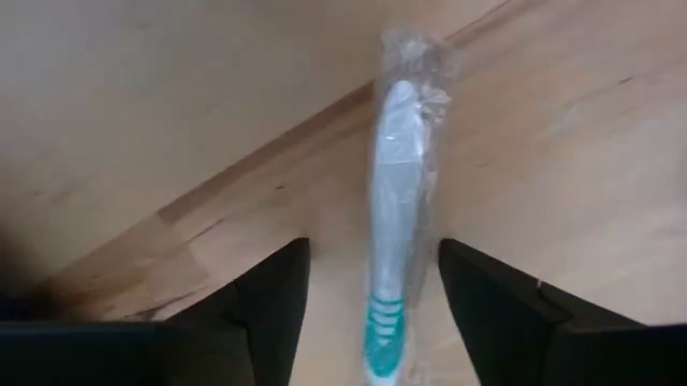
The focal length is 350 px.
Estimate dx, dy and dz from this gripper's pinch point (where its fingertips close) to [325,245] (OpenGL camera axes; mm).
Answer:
(-17, 4, 0)

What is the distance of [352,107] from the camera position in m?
0.09

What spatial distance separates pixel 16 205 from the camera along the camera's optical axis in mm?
106

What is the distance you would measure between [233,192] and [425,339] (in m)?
0.08

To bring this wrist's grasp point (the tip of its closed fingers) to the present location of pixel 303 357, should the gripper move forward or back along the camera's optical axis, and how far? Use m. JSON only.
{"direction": "forward", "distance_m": 0.018}

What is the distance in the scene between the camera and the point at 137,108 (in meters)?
0.09

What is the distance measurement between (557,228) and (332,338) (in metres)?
0.08

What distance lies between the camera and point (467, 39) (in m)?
0.09

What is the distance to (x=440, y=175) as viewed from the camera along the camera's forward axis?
0.10 m

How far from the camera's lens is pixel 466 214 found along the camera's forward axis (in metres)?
0.10

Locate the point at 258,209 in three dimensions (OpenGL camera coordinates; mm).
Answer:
(-27, -4, -105)

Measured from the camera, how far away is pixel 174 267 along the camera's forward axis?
11.4 centimetres

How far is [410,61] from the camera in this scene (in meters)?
0.09

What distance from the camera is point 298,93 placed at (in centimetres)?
9.2

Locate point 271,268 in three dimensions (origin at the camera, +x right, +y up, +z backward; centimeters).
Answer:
(-1.8, -1.7, -8.4)

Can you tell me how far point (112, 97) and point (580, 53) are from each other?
123 millimetres

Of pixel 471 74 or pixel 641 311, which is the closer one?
pixel 471 74

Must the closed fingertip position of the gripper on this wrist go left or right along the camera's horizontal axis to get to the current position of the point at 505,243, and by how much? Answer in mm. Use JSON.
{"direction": "right", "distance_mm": 39}

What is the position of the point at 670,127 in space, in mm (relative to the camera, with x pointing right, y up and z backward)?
(88, 19, -93)

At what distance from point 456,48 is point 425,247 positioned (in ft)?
0.19

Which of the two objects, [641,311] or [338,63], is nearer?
[338,63]

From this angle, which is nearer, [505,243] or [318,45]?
[318,45]

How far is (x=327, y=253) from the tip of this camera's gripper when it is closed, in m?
0.02

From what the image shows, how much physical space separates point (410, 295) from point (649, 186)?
3.04 inches

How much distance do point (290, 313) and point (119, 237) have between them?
67mm
